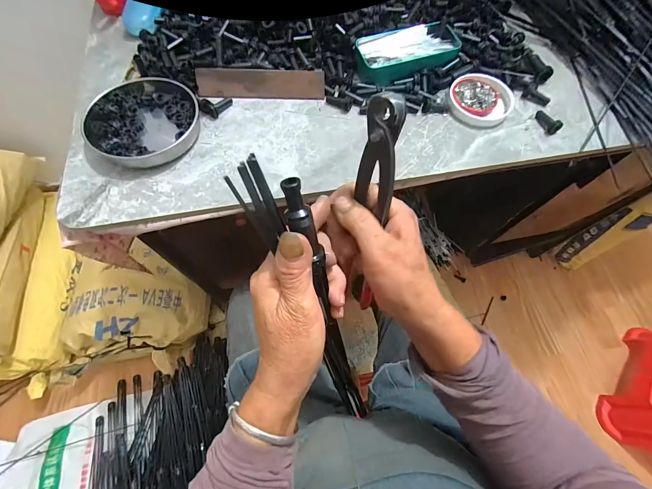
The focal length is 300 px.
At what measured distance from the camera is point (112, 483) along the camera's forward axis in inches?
34.55

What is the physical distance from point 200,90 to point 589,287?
152.2 centimetres

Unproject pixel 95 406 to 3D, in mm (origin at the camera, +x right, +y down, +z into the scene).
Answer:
(-739, 517, 973)

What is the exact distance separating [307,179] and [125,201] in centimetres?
22.5

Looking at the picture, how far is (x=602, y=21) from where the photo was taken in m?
0.497

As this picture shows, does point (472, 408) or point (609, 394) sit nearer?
point (472, 408)

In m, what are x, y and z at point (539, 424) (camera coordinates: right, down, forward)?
(0.169, 0.142, 0.241)

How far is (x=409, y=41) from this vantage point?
46.4 cm

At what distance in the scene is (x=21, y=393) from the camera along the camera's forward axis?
3.183 ft

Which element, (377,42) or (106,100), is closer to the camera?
(106,100)

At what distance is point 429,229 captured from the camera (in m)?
1.167

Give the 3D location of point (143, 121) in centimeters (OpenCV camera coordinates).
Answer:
(-25.9, -17.5, 43.2)

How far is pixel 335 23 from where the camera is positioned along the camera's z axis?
0.466 meters

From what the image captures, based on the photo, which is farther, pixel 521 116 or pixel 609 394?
pixel 609 394

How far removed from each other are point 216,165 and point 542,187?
75.1cm

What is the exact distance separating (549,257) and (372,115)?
1.368 meters

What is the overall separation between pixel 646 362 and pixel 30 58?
2.656m

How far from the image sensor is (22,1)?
49.94 inches

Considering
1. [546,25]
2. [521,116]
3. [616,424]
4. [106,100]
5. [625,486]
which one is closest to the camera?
[625,486]

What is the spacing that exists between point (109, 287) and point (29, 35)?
1.317 metres

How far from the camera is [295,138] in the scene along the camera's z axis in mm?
419

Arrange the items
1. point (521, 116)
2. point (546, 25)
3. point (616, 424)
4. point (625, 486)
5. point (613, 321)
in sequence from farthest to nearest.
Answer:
point (613, 321) > point (616, 424) > point (546, 25) > point (521, 116) > point (625, 486)

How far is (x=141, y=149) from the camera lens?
1.263 ft
